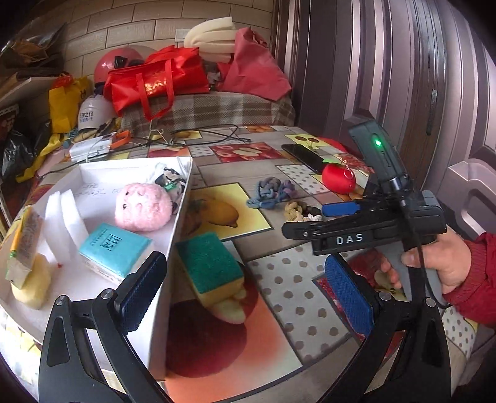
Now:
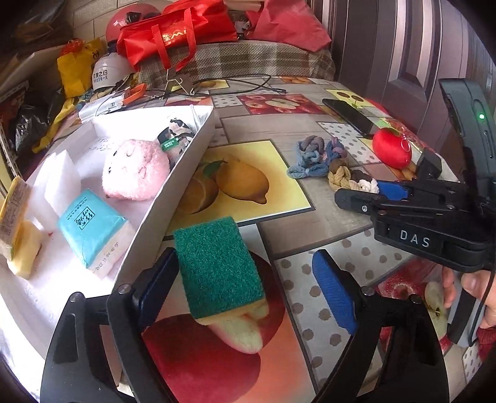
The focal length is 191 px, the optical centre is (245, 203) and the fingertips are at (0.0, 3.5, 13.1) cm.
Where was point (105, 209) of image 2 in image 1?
[129, 234]
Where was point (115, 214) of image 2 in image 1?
[141, 237]
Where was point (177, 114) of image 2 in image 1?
[165, 163]
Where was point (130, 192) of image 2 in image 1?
[146, 223]
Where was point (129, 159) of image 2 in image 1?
[142, 197]
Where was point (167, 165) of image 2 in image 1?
[171, 202]
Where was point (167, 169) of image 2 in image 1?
[171, 204]
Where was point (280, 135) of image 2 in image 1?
[246, 178]
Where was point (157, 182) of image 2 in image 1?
[167, 213]
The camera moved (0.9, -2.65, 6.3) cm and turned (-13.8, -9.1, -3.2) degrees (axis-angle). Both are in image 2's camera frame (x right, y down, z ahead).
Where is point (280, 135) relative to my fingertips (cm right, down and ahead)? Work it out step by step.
Match in image 1: (246, 178)
Lens distortion: small
Corrected for the turn = (246, 178) rotated by (13.8, 9.1, 3.2) degrees = (281, 129)
Shift in y = 129 − 135 = -6 px, too small to triangulate
Depth by eye ≈ 24.9 cm
Right of the camera ≈ 4.9 cm
Down from the camera ≈ -9.4 cm
Offset = (right, down, depth) − fingertips = (4.9, -9.4, 24.9) − (0.0, 3.5, 13.1) = (4.9, -12.9, 11.8) cm
Between the fingers? no
